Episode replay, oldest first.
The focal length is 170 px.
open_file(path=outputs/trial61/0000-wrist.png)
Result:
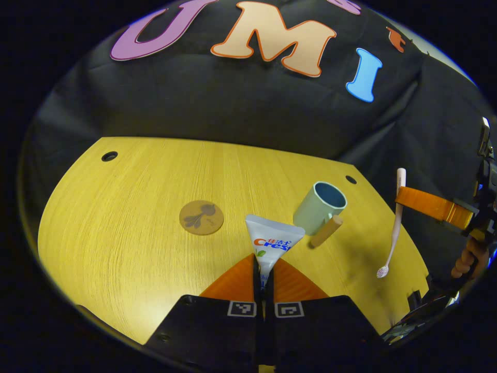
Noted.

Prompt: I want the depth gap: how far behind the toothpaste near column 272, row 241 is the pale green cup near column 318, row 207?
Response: About 14.6 centimeters.

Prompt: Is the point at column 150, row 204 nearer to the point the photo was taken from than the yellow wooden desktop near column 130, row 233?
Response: No.

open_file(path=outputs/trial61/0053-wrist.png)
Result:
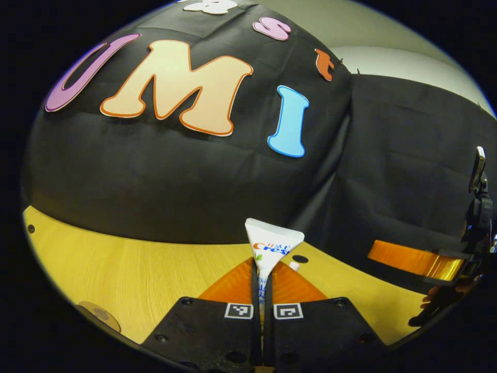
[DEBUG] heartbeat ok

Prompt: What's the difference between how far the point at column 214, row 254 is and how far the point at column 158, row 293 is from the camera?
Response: About 19.6 centimeters.

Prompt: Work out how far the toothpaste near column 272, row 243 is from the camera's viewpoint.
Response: About 12.2 centimeters.

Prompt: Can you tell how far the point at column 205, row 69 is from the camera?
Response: About 33.0 centimeters.

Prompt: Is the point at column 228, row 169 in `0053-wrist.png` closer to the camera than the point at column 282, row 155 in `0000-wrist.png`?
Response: Yes.

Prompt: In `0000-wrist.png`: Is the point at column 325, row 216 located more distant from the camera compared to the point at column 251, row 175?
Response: No.

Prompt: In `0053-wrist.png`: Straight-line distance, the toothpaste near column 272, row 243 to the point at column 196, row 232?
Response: About 36.4 centimeters.

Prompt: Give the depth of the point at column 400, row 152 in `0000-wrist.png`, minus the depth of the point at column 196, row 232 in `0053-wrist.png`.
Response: 15.8 centimeters.

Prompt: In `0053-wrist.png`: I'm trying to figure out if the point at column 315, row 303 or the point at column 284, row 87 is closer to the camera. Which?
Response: The point at column 315, row 303.

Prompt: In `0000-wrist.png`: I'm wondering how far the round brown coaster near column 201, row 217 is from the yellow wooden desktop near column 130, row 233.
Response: About 14.1 centimeters.

